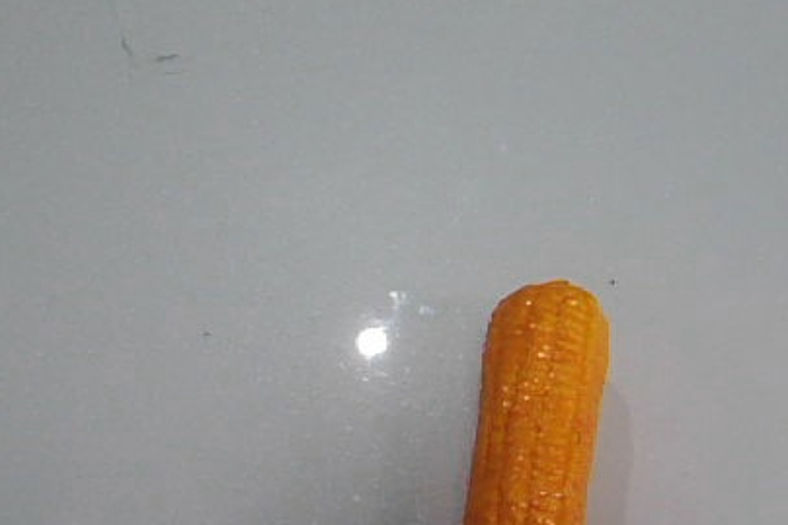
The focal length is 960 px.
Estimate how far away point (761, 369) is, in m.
0.366
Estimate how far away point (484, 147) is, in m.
0.424
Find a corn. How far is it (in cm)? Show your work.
Location: (547, 350)
Opposite edges: (473, 471), (588, 485)
Size in pixels = √((588 - 473)² + (485 - 471)²) = 116 px
Actual size ≈ 3.7 cm
Distance from the camera = focal length · actual size / size in pixels = 960 · 3.7 / 116 = 30.6 cm
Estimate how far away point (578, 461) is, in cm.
31.1
